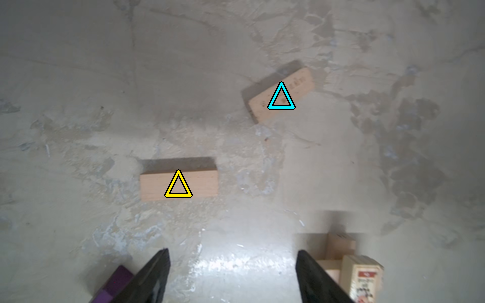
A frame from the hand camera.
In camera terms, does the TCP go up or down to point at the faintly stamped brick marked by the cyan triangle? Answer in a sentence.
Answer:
That's a move up.
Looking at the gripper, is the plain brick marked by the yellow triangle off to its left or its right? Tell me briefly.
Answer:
Left, I think.
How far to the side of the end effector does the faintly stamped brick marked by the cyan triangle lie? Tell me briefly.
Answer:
About 5.3 cm right.
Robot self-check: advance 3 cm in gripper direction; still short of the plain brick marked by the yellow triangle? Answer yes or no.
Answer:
yes
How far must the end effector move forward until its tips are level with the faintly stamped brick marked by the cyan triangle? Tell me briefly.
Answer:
About 12.1 cm, forward only.
